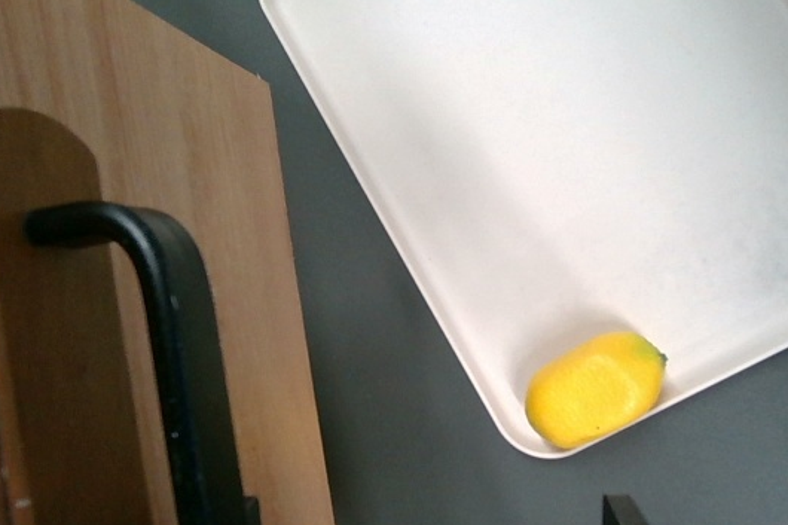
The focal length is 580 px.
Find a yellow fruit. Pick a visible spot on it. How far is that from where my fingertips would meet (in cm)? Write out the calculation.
Where the fingertips would meet: at (427, 505), depth ≈ 15.5 cm
Yellow fruit: at (593, 390), depth ≈ 30.6 cm
Forward = object depth − fingertip depth = 30.6 − 15.5 = 15.1 cm
Right of the fingertips ≈ 7.9 cm
Down from the fingertips ≈ -1.0 cm
Straight-line distance = √(forward² + right² + down²) = √(15.1² + 7.9² + (-1.0)²) = 17.1 cm
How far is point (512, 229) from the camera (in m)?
0.354
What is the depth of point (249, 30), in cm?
39.3
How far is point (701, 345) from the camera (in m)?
0.331
